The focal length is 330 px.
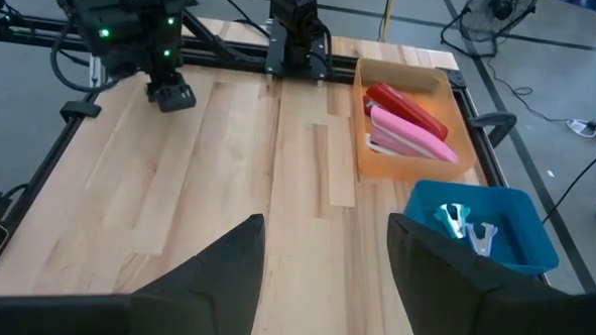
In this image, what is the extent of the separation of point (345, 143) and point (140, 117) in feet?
1.217

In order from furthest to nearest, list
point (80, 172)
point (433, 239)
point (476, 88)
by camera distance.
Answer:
point (476, 88) > point (80, 172) > point (433, 239)

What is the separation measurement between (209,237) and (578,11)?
4.430 metres

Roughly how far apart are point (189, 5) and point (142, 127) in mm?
228

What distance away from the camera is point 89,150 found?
1.724 ft

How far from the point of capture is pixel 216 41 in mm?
648

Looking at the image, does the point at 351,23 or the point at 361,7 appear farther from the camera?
the point at 361,7

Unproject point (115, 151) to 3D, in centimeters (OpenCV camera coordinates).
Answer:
(-29.7, -2.5, 53.1)

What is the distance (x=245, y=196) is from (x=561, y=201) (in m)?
1.907

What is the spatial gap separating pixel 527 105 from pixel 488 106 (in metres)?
0.314

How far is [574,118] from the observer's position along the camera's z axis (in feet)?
7.152

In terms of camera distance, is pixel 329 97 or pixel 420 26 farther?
pixel 420 26

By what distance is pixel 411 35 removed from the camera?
263.9 centimetres

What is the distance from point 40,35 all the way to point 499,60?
9.422 feet

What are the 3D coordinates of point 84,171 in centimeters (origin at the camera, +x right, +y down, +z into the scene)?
(-33.0, 0.6, 50.1)

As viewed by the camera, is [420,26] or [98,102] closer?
[98,102]

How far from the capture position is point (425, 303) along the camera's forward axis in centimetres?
8.1

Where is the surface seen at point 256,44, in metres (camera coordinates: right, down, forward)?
(-0.092, -0.273, 0.733)

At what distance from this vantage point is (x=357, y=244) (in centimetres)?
48.4

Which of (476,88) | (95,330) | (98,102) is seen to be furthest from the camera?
(476,88)

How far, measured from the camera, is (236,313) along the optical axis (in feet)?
0.236

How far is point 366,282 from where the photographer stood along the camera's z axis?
45.2 centimetres

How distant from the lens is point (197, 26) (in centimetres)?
62.2
